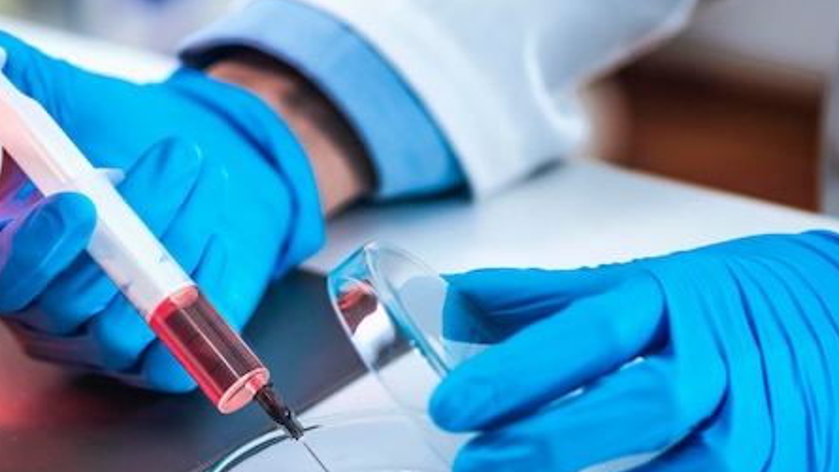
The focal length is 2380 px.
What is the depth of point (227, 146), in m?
0.782
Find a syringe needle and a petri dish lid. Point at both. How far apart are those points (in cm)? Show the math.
Syringe needle: at (298, 435), depth ≈ 63.7 cm
Petri dish lid: at (406, 320), depth ≈ 59.8 cm
Gap in the image plane ≈ 4.1 cm
Depth gap = 63.7 − 59.8 = 3.9 cm
Distance = √(gap in the image plane² + depth gap²) = √(4.1² + 3.9²) = 5.7 cm
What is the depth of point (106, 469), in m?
0.668
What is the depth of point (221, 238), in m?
0.728
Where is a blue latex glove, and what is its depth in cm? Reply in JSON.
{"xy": [172, 189], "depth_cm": 71.5}
